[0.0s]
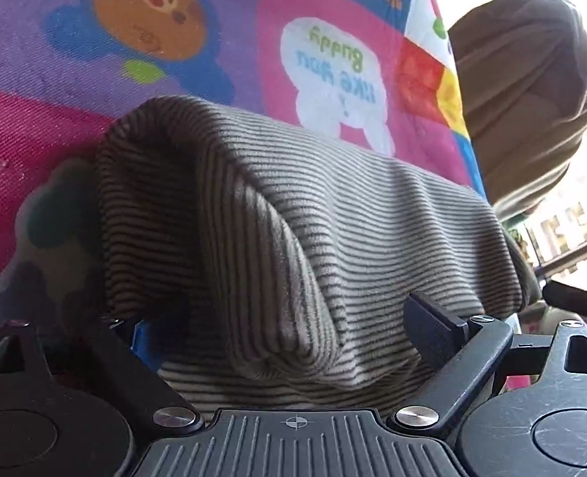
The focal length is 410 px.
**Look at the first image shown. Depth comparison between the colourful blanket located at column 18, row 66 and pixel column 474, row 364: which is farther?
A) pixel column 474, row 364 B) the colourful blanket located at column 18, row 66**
B

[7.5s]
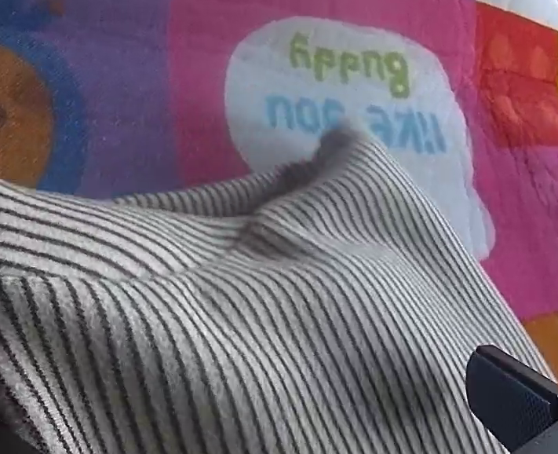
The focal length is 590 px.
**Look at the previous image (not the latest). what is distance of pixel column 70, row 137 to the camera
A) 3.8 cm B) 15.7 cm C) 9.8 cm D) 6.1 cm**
B

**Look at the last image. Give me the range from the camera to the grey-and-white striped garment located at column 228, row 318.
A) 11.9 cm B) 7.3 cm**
A

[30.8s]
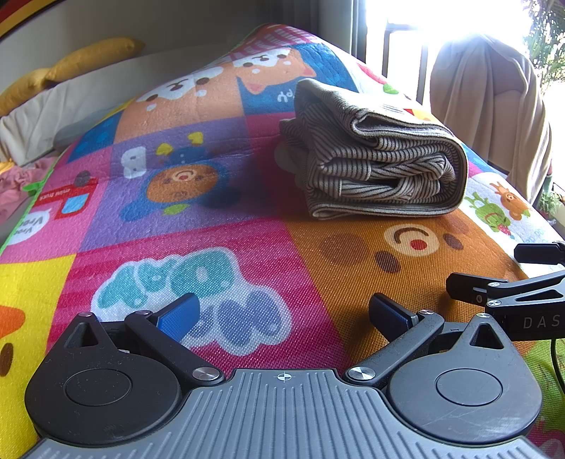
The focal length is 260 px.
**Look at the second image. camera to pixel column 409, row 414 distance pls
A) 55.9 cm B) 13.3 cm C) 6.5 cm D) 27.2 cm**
B

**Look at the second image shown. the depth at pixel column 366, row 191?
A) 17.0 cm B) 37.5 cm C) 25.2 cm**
A

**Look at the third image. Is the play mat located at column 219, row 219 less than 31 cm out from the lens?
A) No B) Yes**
B

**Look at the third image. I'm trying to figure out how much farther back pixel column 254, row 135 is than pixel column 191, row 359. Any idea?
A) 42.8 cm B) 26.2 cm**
B

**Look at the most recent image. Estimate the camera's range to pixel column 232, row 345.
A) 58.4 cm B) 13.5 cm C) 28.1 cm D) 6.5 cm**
B

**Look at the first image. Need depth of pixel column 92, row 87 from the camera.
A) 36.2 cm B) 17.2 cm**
B

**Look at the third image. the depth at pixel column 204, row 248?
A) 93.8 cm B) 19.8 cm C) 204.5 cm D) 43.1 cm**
B

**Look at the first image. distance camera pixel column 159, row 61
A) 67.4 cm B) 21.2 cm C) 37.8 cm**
B

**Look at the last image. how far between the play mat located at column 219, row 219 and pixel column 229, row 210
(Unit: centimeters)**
1.4 cm

